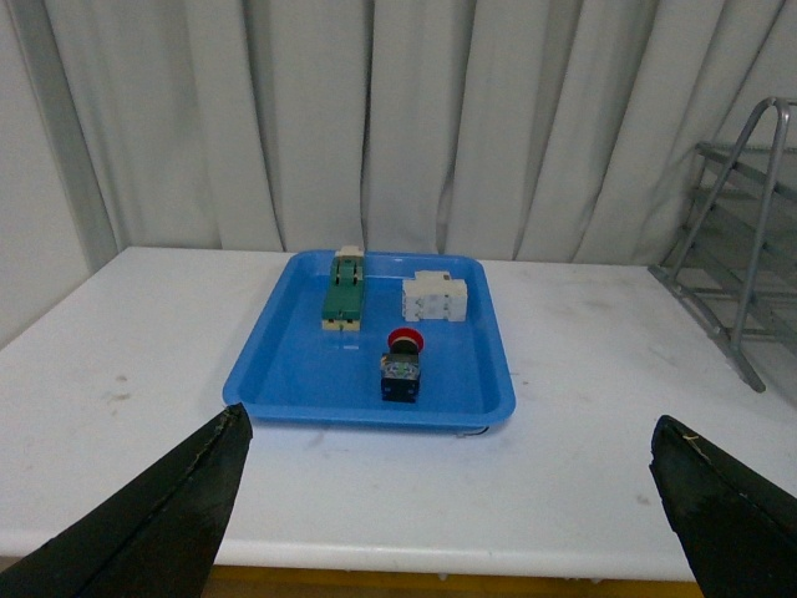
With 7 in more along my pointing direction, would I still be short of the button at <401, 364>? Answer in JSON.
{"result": true}

